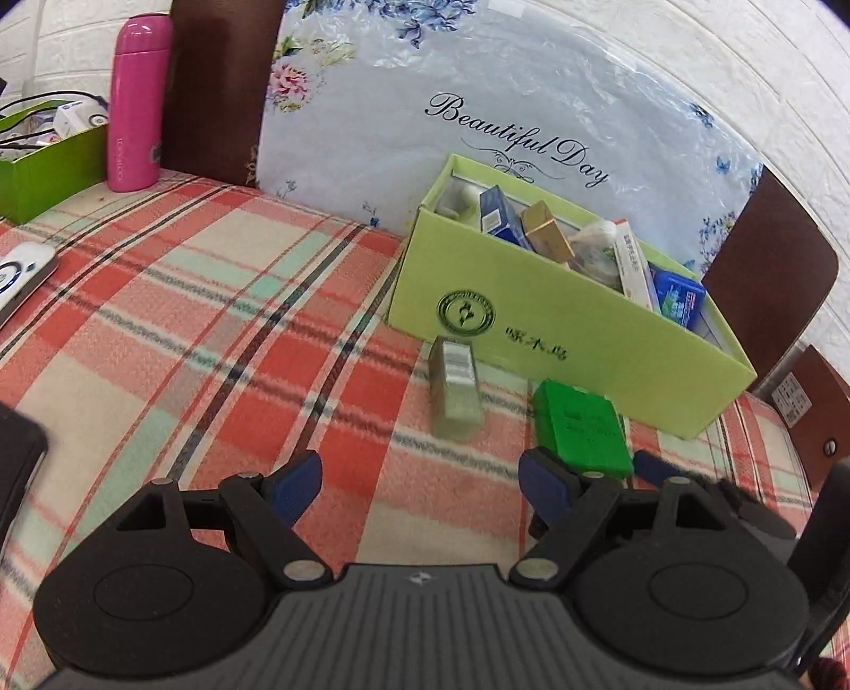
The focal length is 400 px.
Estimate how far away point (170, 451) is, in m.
0.158
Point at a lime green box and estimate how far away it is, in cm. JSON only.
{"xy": [558, 319], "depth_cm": 22.9}
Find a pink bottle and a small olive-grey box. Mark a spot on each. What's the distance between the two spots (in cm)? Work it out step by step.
Pink bottle: pixel (136, 101), depth ≈ 24.9 cm
Small olive-grey box: pixel (456, 390), depth ≈ 21.1 cm
Difference in the image plane ≈ 40.3 cm
Depth difference = 24.9 − 21.1 = 3.8 cm
Total distance = √(difference in the image plane² + depth difference²) = √(40.3² + 3.8²) = 40.5 cm
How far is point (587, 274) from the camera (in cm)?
26.1
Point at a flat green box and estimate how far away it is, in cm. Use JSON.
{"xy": [582, 433], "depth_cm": 22.2}
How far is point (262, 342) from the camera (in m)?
0.221
